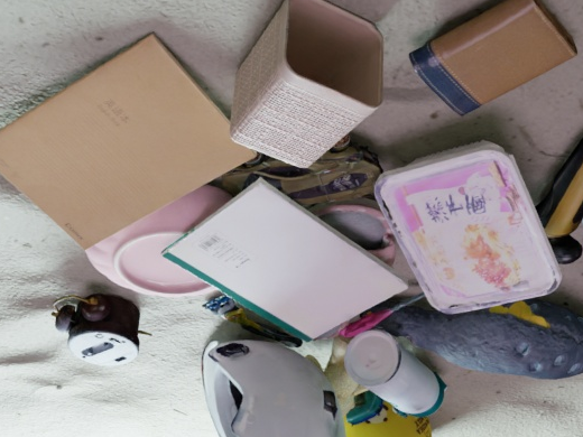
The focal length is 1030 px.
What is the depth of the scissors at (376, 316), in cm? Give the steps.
Opposite edges: (339, 335), (424, 295)
Real size parallel to the image plane ≈ 10.5 cm
Size in the image = √((424 − 339)² + (335 − 295)²) = 94 px
Depth = focal length × real size ÷ size in the image = 1030 × 10.5 ÷ 94 = 115.1 cm
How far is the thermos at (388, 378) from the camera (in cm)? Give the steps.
Opposite edges: (349, 340), (439, 407)
Real size parallel to the image plane ≈ 13.6 cm
Size in the image = √((439 − 349)² + (407 − 340)²) = 112 px
Depth = focal length × real size ÷ size in the image = 1030 × 13.6 ÷ 112 = 125.1 cm
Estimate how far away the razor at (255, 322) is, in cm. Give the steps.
Opposite edges: (211, 296), (297, 347)
Real size parallel to the image plane ≈ 11.9 cm
Size in the image = √((297 − 211)² + (347 − 296)²) = 100 px
Depth = focal length × real size ÷ size in the image = 1030 × 11.9 ÷ 100 = 122.6 cm
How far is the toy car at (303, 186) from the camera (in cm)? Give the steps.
Opposite edges: (213, 184), (381, 164)
Real size parallel to the image plane ≈ 16.1 cm
Size in the image = √((381 − 213)² + (184 − 164)²) = 169 px
Depth = focal length × real size ÷ size in the image = 1030 × 16.1 ÷ 169 = 98.1 cm
